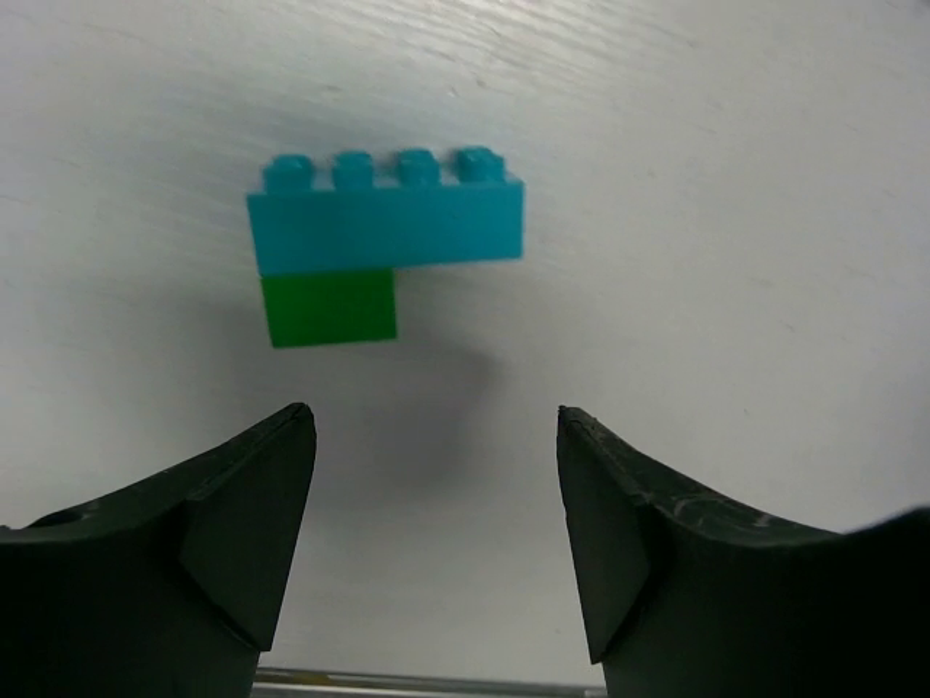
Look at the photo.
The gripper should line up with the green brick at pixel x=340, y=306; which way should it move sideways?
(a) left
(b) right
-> (a)
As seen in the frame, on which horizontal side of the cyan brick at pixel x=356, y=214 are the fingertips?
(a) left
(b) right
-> (b)
